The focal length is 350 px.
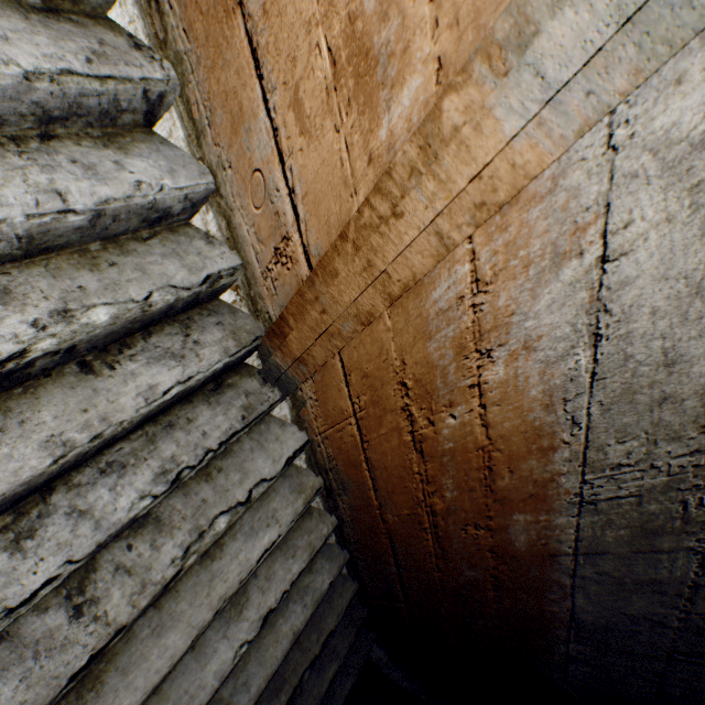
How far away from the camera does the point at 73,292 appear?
102cm

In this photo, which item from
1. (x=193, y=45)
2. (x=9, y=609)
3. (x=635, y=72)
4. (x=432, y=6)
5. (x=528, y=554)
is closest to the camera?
(x=635, y=72)

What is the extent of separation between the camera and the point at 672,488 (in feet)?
2.92

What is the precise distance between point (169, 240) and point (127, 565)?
3.69 ft

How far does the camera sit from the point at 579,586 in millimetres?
1222

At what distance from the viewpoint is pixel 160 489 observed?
123 cm

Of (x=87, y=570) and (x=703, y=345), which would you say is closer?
(x=703, y=345)

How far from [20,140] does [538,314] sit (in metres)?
1.44

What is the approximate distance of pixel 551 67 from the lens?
23.9 inches

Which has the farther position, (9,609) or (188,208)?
(188,208)

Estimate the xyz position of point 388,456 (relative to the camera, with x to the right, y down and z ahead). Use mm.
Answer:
(150, 437, 1481)

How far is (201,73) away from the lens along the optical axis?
1096 millimetres

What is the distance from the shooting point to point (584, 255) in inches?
30.0

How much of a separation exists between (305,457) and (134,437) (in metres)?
0.83

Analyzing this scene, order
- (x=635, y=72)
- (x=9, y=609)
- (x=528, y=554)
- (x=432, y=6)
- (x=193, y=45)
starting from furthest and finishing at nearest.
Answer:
(x=528, y=554) → (x=193, y=45) → (x=9, y=609) → (x=432, y=6) → (x=635, y=72)

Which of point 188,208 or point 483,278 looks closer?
point 483,278

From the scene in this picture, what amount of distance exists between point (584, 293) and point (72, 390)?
1.41 meters

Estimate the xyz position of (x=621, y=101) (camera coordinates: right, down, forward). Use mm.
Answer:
(468, -436, 613)

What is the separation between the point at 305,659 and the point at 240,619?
0.66m

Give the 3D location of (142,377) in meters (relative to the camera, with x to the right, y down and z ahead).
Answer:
(-0.70, 0.08, 1.18)

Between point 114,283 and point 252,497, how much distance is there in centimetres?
99

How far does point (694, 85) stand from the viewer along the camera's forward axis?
1.87 ft

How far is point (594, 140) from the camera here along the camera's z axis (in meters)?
0.67
